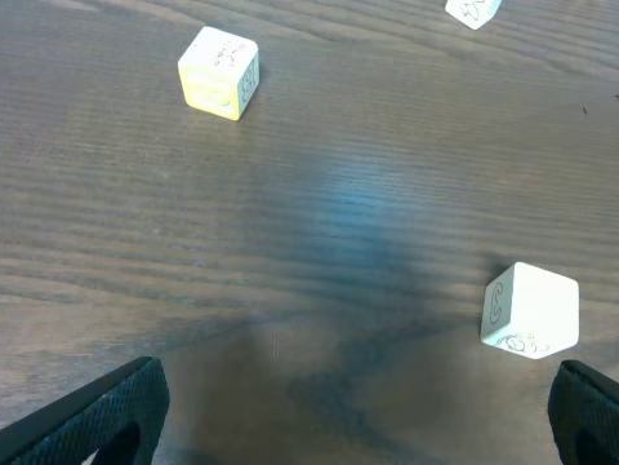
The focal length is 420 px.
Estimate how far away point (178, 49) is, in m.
0.247
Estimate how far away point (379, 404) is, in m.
0.174
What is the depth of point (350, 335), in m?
0.185
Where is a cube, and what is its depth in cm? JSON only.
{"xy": [530, 297], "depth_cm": 17.4}
